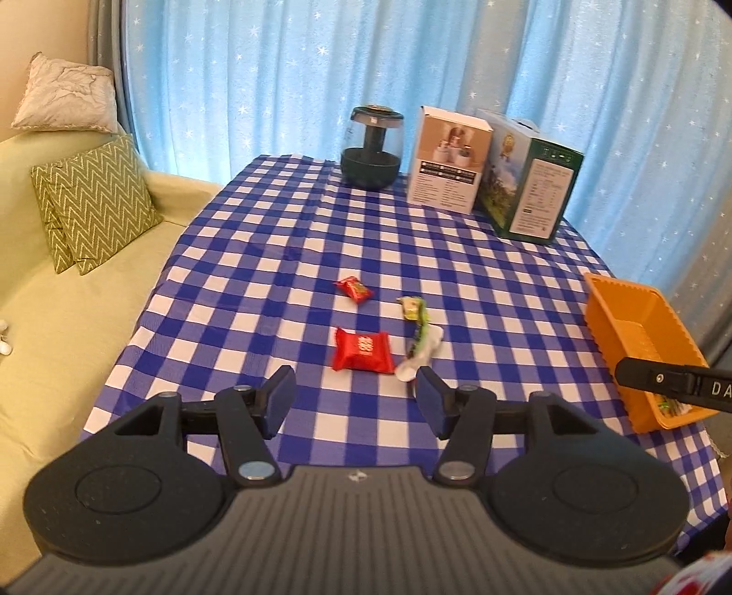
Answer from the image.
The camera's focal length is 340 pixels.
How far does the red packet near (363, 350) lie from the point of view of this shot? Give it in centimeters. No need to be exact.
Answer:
Roughly 33 centimeters.
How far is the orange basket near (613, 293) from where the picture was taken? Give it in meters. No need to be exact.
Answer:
Roughly 0.44 meters.
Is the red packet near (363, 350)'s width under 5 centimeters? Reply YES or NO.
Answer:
YES.
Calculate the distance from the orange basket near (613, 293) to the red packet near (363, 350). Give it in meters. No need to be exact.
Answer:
Roughly 0.43 meters.
